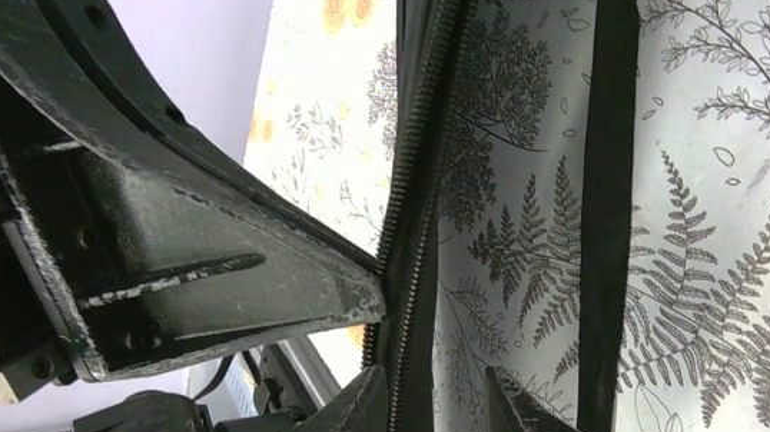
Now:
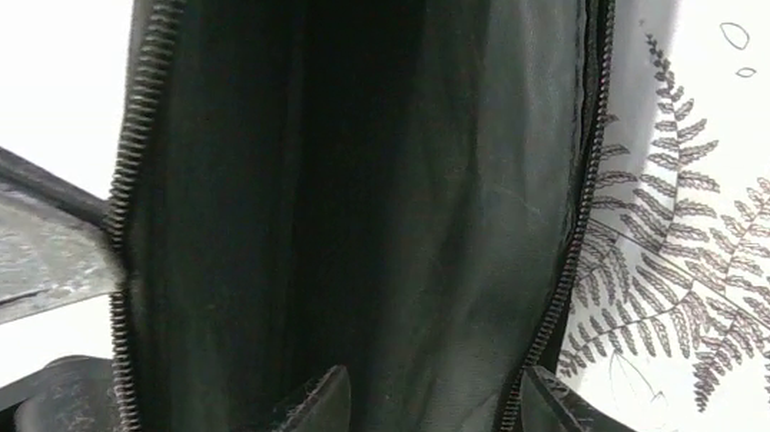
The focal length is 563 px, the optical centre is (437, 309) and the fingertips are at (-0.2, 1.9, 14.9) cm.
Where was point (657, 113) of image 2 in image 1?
[670, 206]
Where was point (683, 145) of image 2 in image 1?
[689, 229]
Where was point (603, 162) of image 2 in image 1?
[631, 239]
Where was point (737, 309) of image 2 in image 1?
[732, 348]
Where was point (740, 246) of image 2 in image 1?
[733, 302]
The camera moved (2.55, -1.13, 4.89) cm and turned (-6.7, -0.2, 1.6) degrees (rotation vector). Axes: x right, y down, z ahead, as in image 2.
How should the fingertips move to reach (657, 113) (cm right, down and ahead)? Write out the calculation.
Same point in image 1: (670, 206)
Lens distortion: small, but the shift is too small to rely on once the turn is undone
Depth by eye ~ 14.4 cm
Right of the camera = (x - centre x) * depth / focal length = (657 - 437) * 14.4 / 563 = 5.6 cm
Down from the camera = (y - centre y) * depth / focal length = (113 - 309) * 14.4 / 563 = -5.0 cm
From the fingertips = (right, down, depth) - fingertips = (5.6, -5.0, 14.4) - (-0.2, 1.9, 14.9) = (5.8, -6.9, -0.5) cm
Would the fingertips close on that exact spot? no
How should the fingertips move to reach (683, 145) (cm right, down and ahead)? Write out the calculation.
Same point in image 1: (689, 229)
Lens distortion: small, but the shift is too small to rely on once the turn is undone
Depth by eye ~ 14.0 cm
Right of the camera = (x - centre x) * depth / focal length = (683 - 437) * 14.0 / 563 = 6.1 cm
Down from the camera = (y - centre y) * depth / focal length = (145 - 309) * 14.0 / 563 = -4.1 cm
From the fingertips = (right, down, depth) - fingertips = (6.1, -4.1, 14.0) - (-0.2, 1.9, 14.9) = (6.3, -6.0, -0.9) cm
Would the fingertips close on that exact spot? no
